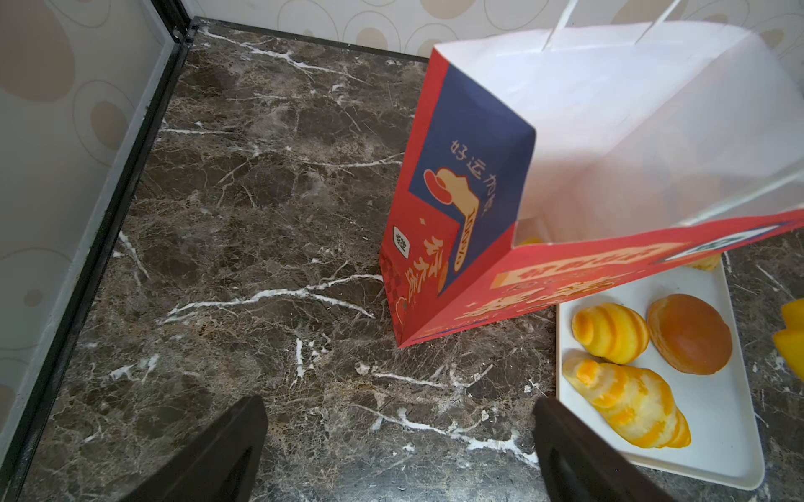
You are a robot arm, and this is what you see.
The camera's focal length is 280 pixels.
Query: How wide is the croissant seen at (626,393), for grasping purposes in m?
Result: 0.080
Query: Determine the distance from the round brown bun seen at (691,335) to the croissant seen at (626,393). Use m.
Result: 0.127
